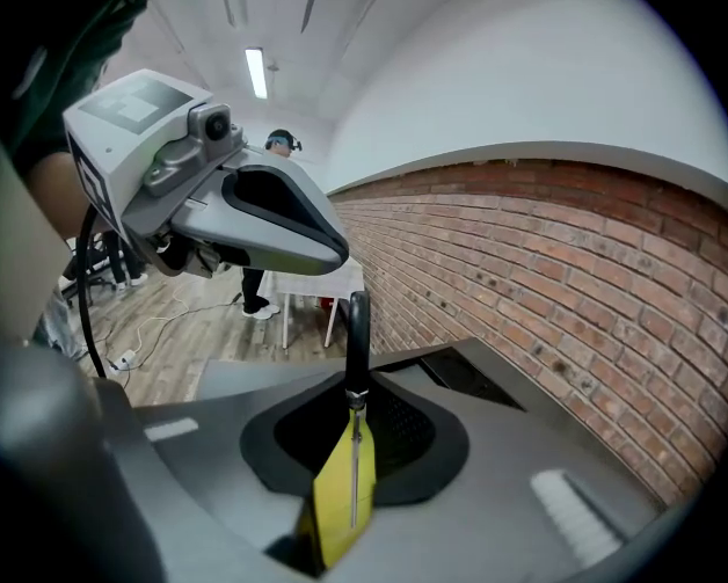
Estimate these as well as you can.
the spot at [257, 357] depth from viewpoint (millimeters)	1187
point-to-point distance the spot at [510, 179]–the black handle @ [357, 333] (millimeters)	832
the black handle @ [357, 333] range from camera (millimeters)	102
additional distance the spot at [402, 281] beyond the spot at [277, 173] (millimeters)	1007
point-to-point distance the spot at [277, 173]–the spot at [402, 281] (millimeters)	1053
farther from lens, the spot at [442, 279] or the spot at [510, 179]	spot at [442, 279]
